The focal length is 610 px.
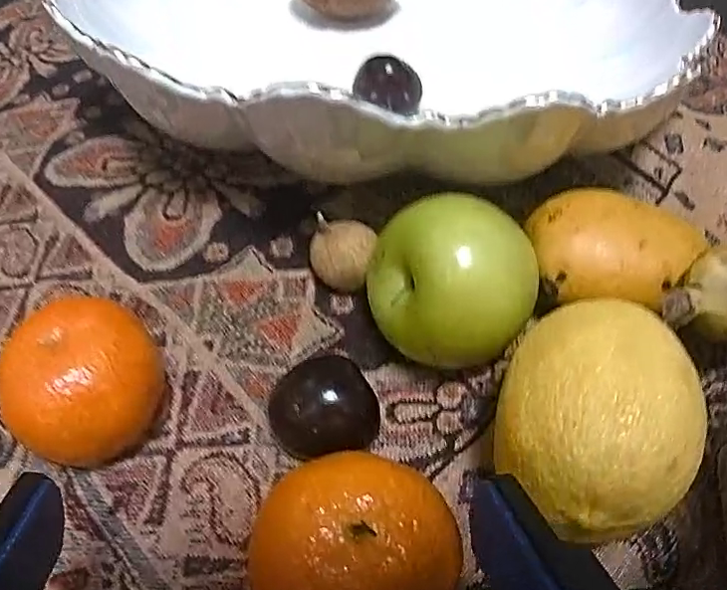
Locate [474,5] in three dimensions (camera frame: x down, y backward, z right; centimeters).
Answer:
(-15.7, -30.6, 6.5)

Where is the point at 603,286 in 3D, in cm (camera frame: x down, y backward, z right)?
(-0.3, -17.0, 7.0)

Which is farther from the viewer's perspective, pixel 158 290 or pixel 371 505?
pixel 158 290

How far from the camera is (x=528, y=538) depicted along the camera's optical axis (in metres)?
0.089

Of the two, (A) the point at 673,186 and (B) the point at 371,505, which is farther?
(A) the point at 673,186

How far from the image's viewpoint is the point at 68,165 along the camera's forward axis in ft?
0.734

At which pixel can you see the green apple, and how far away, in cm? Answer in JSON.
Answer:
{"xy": [451, 279], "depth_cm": 15.5}

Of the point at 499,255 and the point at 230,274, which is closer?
the point at 499,255

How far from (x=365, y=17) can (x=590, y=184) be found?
14.5 cm

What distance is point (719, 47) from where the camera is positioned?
1.015ft

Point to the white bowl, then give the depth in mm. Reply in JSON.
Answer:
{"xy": [650, 40], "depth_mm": 236}

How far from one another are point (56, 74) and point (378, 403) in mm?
239

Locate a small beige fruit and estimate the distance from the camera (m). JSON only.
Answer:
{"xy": [344, 258], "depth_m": 0.185}

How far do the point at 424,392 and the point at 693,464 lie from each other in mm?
81

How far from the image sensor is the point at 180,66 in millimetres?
245

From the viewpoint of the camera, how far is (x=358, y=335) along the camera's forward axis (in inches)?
7.36

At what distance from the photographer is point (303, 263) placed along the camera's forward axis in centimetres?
20.3

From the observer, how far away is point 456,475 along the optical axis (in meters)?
0.160

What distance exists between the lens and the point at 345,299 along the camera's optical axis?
7.67 inches

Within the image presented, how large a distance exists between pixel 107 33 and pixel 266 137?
101mm
